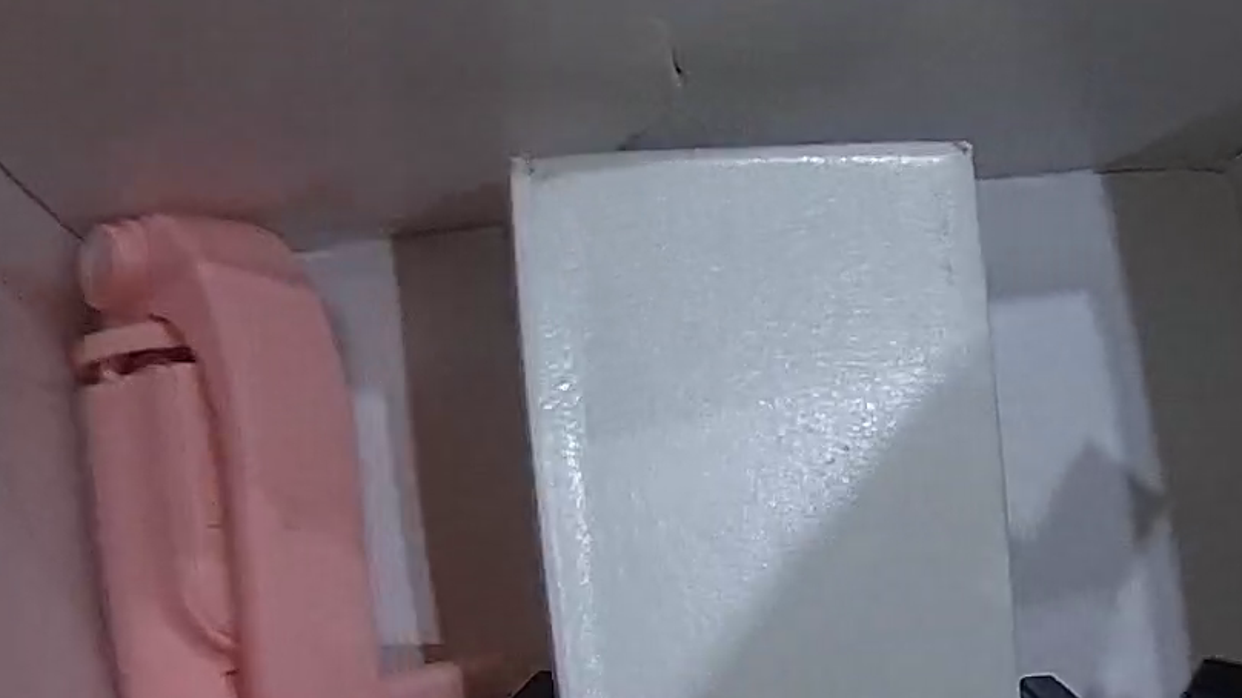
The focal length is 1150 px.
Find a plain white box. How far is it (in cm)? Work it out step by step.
Position in the image: (769, 448)
Edges: (548, 604), (1011, 570)
Size in pixels = sqrt((1011 - 548)^2 + (604 - 570)^2) = 464 px
True size: about 4.9 cm
Distance = focal length * true size / size in pixels = 1150 * 4.9 / 464 = 12.1 cm
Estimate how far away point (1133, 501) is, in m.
0.192
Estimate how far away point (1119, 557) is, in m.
0.190
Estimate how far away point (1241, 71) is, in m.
0.171
